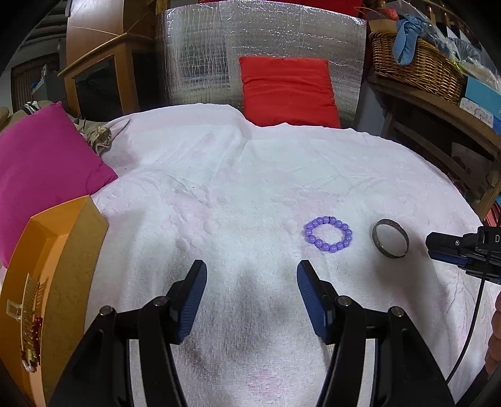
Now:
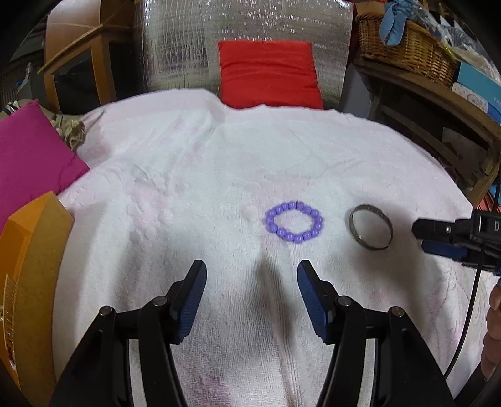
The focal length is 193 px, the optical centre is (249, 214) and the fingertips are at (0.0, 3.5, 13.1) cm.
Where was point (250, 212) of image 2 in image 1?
[290, 225]
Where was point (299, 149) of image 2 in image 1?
[326, 168]
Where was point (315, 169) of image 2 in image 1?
[342, 188]
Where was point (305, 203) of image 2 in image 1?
[337, 218]
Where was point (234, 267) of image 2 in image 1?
[279, 273]
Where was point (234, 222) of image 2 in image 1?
[277, 234]
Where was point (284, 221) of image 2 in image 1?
[320, 233]
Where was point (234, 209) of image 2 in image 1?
[276, 222]
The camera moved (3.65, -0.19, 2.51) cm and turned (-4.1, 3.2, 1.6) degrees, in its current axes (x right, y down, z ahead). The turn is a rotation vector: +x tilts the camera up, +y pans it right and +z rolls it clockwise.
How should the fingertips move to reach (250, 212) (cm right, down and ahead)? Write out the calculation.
Match in image 1: (290, 225)
Lens distortion: small
With the camera's turn undone = (290, 225) rotated by (4.1, -3.2, -1.6) degrees = (279, 210)
Parallax in x = 279 - 250 = 29 px
Pixels from centre = 279 - 249 = 30 px
Depth = (focal length · move right - pixels from centre · move ahead) / parallax = (193 · 3.65 - 30 · 2.51) / 29 = (704.45 - 75.3) / 29 = 629.15 / 29 = 21.7 cm
Right of the camera = (x - centre x) · depth / focal length = (250 - 249) · 21.7 / 193 = 0.1 cm
Down from the camera = (y - centre y) · depth / focal length = (212 - 214) · 21.7 / 193 = -0.2 cm
Offset = (right, down, depth) - fingertips = (0.1, -0.2, 21.7) - (0.0, 3.5, 13.1) = (0.1, -3.7, 8.6) cm
If I closed now, would that point be between the fingertips? no
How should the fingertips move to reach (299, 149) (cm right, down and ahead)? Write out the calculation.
Match in image 1: (326, 168)
Lens distortion: too large to triangulate
Estimated depth ≈ 31.0 cm
Right of the camera ≈ 8.6 cm
Down from the camera ≈ -11.3 cm
Offset = (right, down, depth) - fingertips = (8.6, -11.3, 31.0) - (0.0, 3.5, 13.1) = (8.6, -14.8, 17.9) cm
If I closed now, would that point be between the fingertips? no
